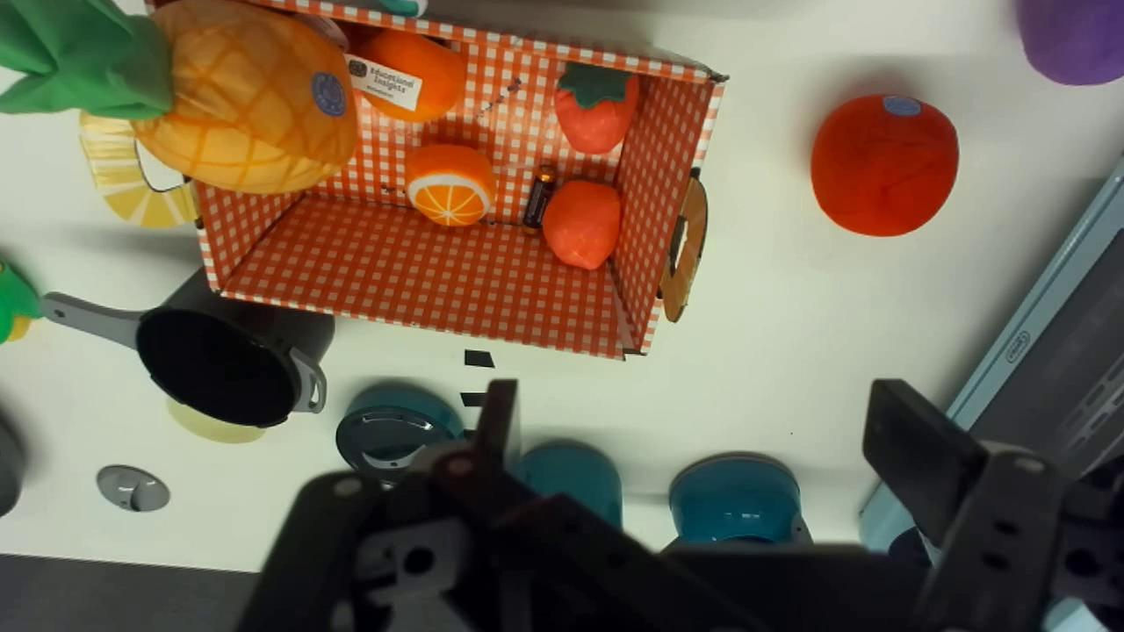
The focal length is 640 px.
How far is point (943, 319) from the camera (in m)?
0.49
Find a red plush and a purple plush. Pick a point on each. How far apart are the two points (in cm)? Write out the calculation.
Red plush: pixel (884, 165), depth ≈ 34.7 cm
Purple plush: pixel (1075, 39), depth ≈ 31.6 cm
Gap in the image plane ≈ 9.5 cm
Depth gap = 34.7 − 31.6 = 3.1 cm
Distance = √(gap in the image plane² + depth gap²) = √(9.5² + 3.1²) = 10.0 cm
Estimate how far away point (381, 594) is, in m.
0.11
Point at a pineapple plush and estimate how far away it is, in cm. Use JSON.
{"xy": [254, 96], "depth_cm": 26.2}
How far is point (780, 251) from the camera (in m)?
0.46
